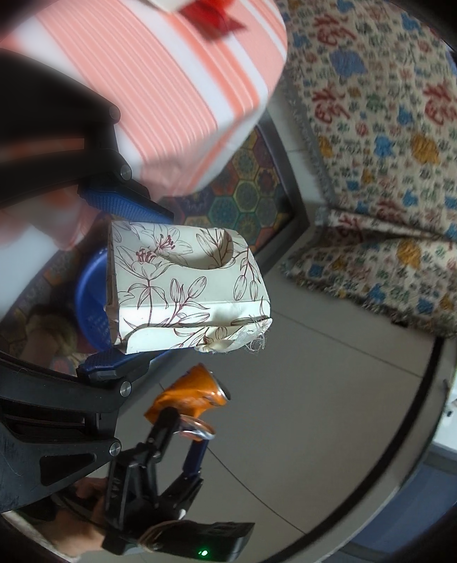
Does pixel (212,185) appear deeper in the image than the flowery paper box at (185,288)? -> yep
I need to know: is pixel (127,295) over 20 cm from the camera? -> nope
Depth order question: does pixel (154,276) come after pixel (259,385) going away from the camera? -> nope
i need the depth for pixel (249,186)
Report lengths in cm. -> approx. 80.2 cm
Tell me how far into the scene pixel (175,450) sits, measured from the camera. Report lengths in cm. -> approx. 43.6 cm
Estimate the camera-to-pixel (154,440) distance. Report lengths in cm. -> approx. 12.8 cm
